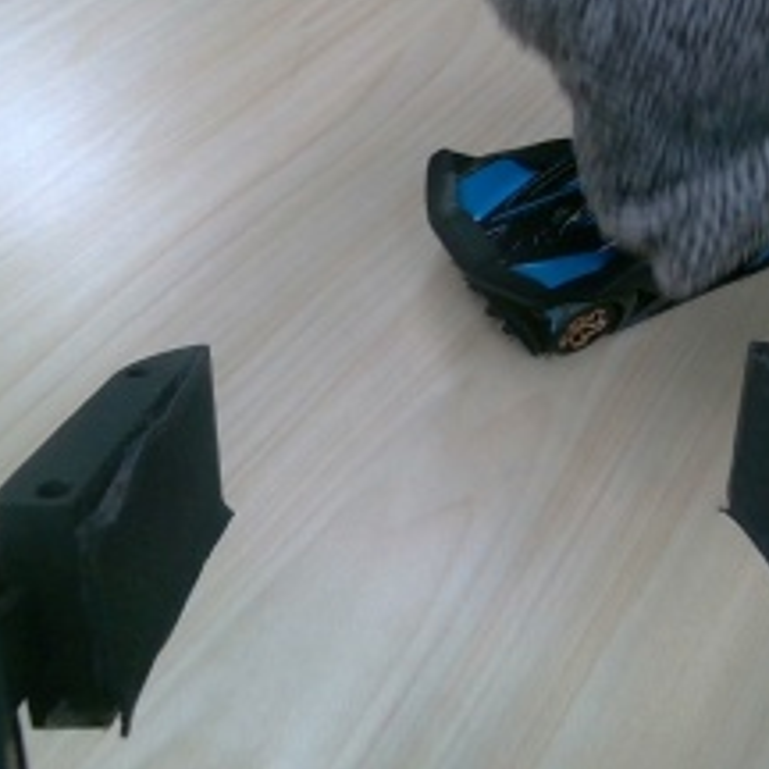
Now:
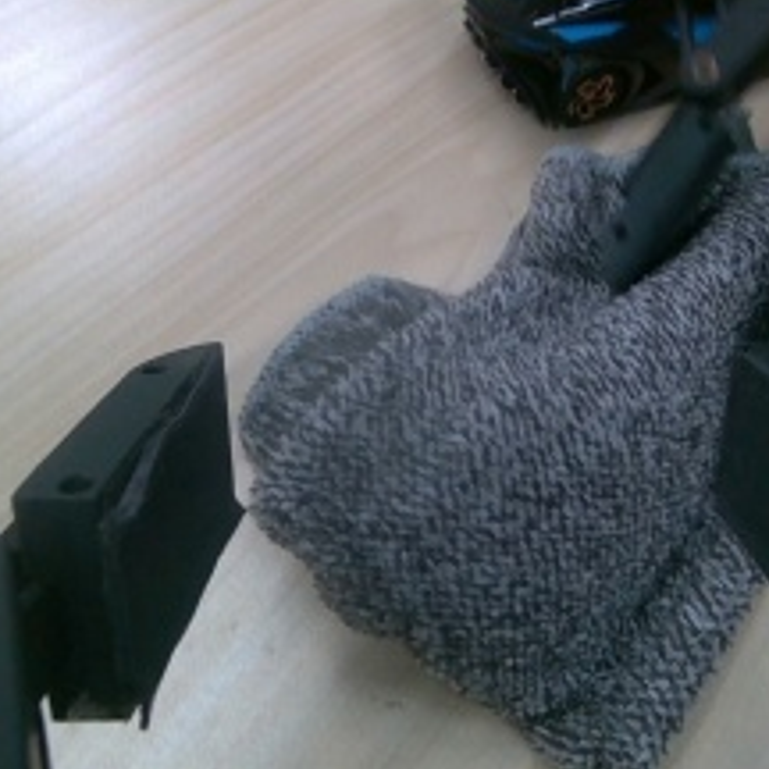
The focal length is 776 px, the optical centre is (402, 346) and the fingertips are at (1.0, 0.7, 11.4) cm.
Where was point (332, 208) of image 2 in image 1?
[318, 484]
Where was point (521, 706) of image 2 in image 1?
out of view
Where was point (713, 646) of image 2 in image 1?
out of view
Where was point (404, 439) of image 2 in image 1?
out of view
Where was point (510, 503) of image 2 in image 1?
out of view
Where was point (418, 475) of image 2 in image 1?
out of view
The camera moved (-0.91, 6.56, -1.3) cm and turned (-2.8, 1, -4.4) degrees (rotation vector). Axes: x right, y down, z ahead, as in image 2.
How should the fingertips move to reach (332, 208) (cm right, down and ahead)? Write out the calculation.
Same point in image 1: (318, 484)
Lens distortion: small
With the camera's turn undone = (318, 484) rotated by (2.8, -1, 4.4) degrees = (296, 438)
Disparity in y = 438 - 208 = 230 px
Pixels from centre = 438 - 346 = 92 px
Depth = (focal length * move down - pixels from centre * move ahead) / disparity = (776 * 6.56 - 92 * (-1.3)) / 230 = (5090.56 - (-119.6)) / 230 = 5210.16 / 230 = 22.7 cm
Right of the camera = (x - centre x) * depth / focal length = (332 - 402) * 22.7 / 776 = -2.0 cm
Down from the camera = (y - centre y) * depth / focal length = (208 - 346) * 22.7 / 776 = -4.0 cm
Offset = (right, down, depth) - fingertips = (-2.0, -4.0, 22.7) - (1.0, 0.7, 11.4) = (-3.0, -4.7, 11.3) cm
Between the fingers? no
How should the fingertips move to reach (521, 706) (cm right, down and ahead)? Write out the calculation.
Same point in image 1: out of view, so can't triangulate
Estimated depth ~ 14.5 cm
Right of the camera = (x - centre x) * depth / focal length = (521 - 402) * 14.5 / 776 = 2.2 cm
Down from the camera = (y - centre y) * depth / focal length = (706 - 346) * 14.5 / 776 = 6.7 cm
Offset = (right, down, depth) - fingertips = (2.2, 6.7, 14.5) - (1.0, 0.7, 11.4) = (1.2, 6.0, 3.1) cm
Between the fingers? no
